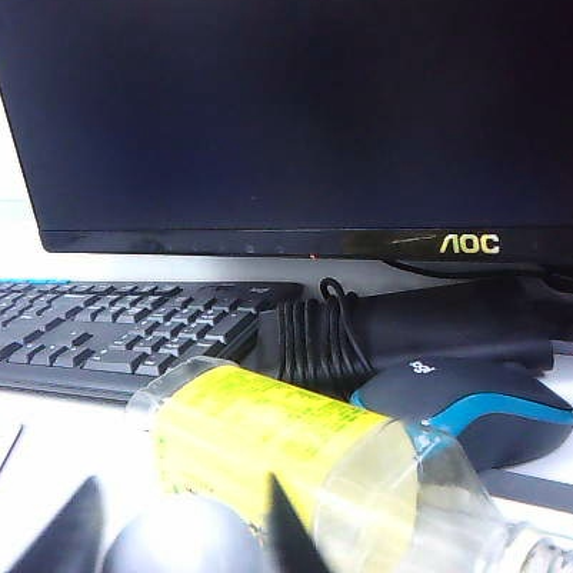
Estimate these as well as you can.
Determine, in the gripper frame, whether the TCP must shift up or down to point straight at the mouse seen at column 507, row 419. down
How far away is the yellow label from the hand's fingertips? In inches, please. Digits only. 5.7
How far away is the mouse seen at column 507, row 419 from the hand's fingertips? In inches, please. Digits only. 7.8
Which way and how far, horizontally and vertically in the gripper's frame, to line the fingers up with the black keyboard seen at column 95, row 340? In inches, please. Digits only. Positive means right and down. (-3.6, 7.6)
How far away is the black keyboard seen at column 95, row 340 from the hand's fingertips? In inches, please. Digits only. 12.8
